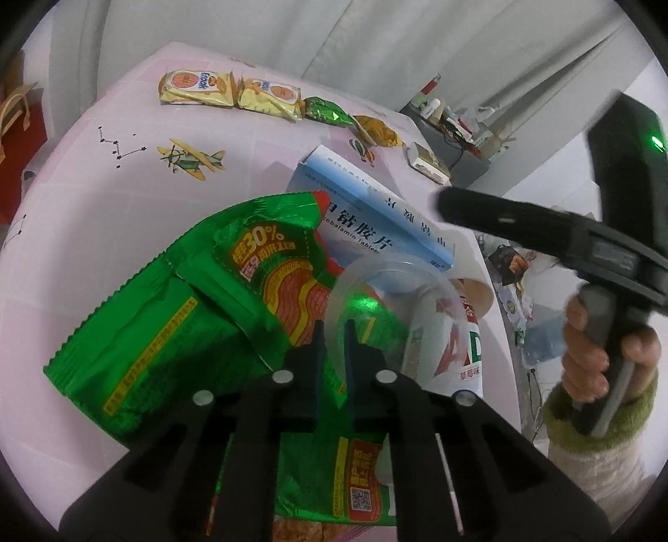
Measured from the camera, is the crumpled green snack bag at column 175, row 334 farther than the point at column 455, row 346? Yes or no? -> no
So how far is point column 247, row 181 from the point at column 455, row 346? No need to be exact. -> 8 inches
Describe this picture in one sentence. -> A gripper reaches over a table holding green snack bags, a blue and white box, a clear plastic container and several small wrapped snacks, while a hand on the right holds a black handheld device.
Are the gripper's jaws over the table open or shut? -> The jaws are open with a gap between them.
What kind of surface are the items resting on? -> They are on a table with a pale pink covering that has small printed pictures.
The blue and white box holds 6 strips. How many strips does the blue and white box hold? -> 6 strips
